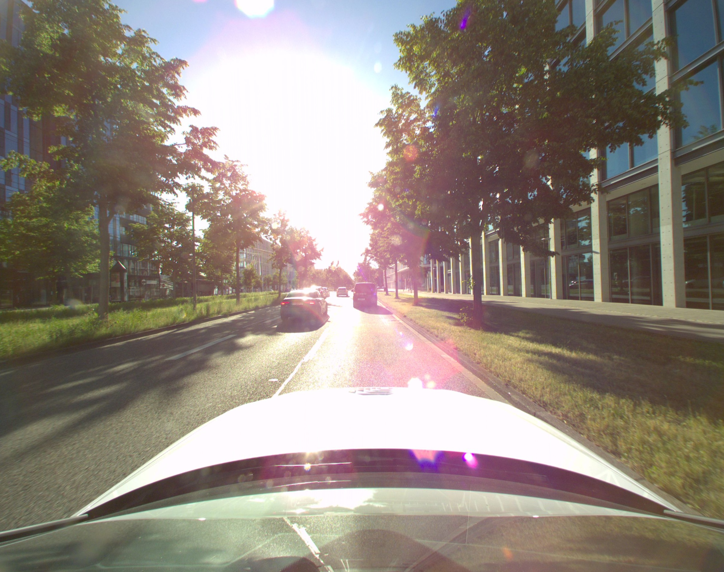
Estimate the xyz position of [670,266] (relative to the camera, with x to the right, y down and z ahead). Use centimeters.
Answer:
(1432, -83, 1276)

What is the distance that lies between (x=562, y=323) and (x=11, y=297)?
58.1 metres

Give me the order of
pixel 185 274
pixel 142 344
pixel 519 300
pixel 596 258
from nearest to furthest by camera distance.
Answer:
pixel 142 344 → pixel 596 258 → pixel 519 300 → pixel 185 274

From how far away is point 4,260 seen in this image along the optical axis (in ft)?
83.4

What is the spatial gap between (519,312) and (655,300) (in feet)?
33.0

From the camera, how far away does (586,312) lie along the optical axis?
11918 mm

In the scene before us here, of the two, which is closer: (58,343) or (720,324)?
(58,343)

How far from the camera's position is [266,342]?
735 centimetres

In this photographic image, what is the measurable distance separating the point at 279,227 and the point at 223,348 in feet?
75.1

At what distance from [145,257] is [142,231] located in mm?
2512

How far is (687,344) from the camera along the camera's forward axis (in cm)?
567

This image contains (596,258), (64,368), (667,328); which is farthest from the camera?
(596,258)

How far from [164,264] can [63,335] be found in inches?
914

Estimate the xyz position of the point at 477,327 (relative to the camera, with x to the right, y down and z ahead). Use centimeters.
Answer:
(359, 138, 878)

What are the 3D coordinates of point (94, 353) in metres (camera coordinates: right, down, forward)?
(-6.49, 1.61, 6.45)

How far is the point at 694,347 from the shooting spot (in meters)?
5.42

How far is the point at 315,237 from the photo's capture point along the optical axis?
38.7 meters

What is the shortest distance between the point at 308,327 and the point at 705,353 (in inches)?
379

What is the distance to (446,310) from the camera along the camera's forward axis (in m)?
13.9

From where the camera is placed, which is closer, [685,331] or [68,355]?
[68,355]

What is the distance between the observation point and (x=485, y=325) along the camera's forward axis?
891 cm

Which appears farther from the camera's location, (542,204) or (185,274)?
(185,274)

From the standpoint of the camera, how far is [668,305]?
12.8 metres
